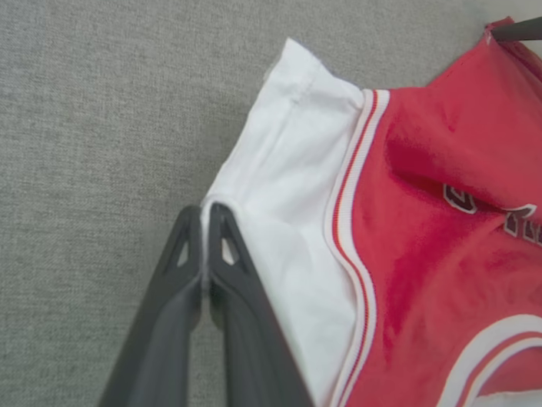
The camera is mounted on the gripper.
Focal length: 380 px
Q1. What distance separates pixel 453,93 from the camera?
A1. Approximately 28.2 cm.

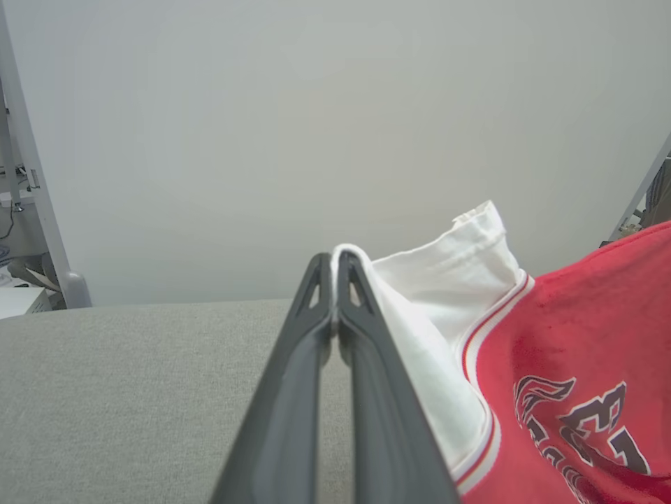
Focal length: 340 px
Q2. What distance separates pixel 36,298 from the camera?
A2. Approximately 70.2 cm.

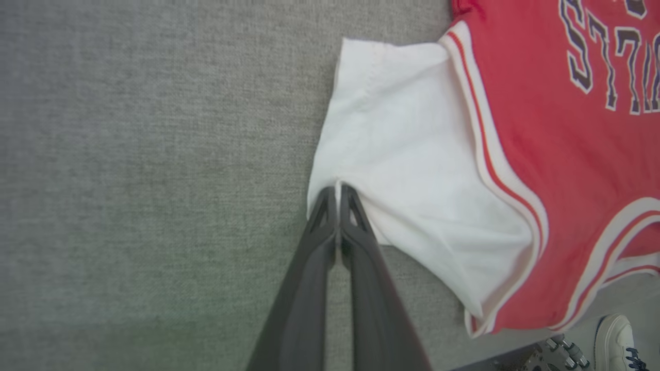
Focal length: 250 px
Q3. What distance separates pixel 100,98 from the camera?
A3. Approximately 8.2 cm.

